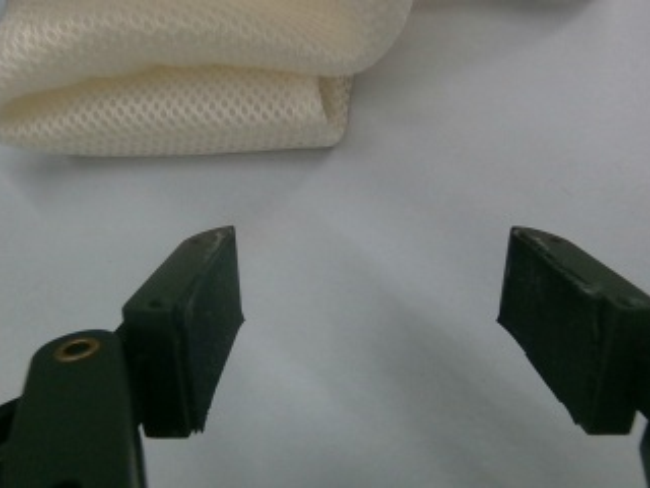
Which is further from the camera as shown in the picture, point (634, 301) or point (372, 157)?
point (372, 157)

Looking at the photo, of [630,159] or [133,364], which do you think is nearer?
[133,364]

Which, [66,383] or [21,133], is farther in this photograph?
[21,133]

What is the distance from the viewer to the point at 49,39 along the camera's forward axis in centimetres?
15.3

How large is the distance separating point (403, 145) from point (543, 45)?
0.087m

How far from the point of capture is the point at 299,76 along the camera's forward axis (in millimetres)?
163

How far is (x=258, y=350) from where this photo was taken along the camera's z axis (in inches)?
5.70

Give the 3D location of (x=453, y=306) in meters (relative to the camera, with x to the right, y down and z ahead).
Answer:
(0.043, 0.020, 0.144)

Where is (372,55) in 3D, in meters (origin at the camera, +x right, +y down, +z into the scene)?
(0.017, -0.066, 0.155)

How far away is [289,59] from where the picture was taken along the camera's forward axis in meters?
0.154

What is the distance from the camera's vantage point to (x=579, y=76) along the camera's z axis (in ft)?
0.610

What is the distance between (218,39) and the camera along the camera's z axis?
0.149 meters

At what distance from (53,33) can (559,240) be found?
0.555 feet

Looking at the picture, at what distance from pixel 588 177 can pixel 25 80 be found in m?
0.208

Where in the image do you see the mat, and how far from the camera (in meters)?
[173, 110], 0.167 meters

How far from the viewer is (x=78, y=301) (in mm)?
164

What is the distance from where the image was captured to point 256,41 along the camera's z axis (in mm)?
149

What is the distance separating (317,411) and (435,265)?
6.2 cm
